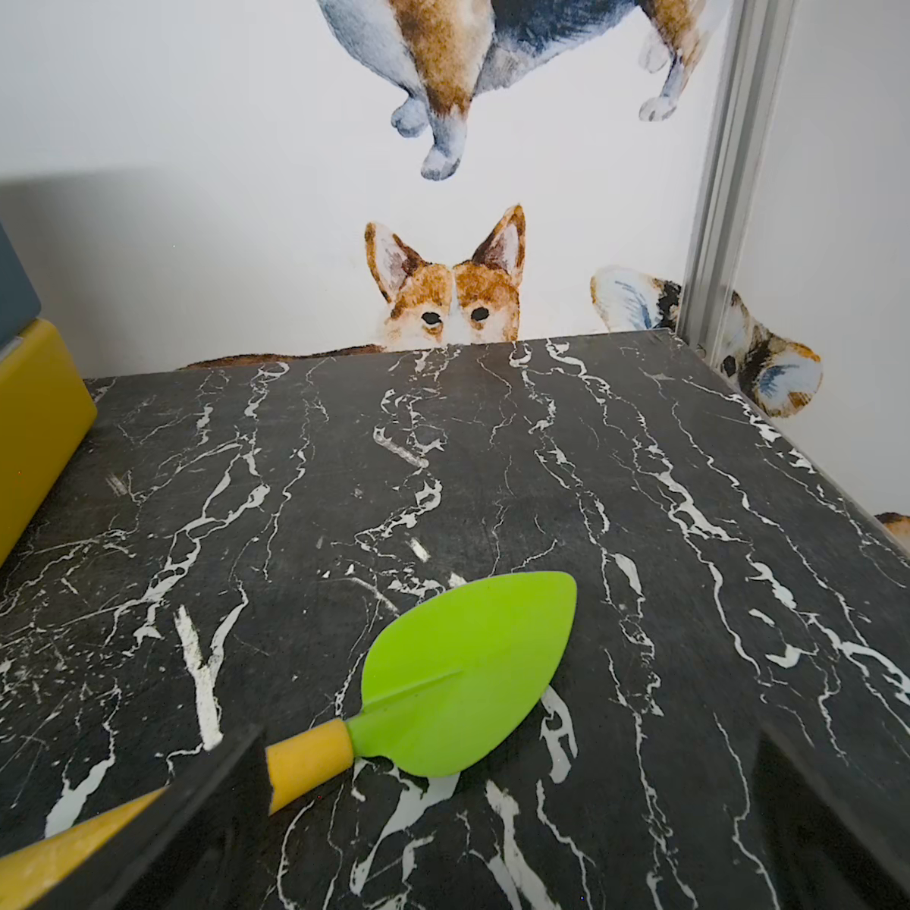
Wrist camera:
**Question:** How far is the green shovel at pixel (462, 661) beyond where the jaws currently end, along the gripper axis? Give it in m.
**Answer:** Still 0.097 meters.

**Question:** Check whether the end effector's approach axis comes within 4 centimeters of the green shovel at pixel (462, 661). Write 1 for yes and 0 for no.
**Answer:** 0

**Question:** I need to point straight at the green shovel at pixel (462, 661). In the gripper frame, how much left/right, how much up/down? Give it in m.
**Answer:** Move 0.024 meters to the left and 0.082 meters down.

